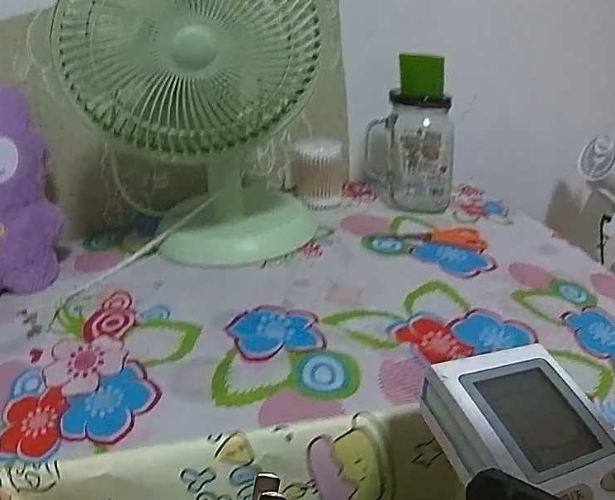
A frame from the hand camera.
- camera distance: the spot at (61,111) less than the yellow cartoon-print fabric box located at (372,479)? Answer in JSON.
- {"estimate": false}
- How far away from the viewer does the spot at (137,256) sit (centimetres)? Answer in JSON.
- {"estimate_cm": 49.8}
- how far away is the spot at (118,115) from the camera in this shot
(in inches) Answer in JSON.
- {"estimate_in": 14.9}
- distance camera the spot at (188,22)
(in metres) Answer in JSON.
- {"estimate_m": 0.344}
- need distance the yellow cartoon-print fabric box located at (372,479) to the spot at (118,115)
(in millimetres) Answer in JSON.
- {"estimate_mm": 331}
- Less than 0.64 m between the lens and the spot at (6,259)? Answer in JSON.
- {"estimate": true}
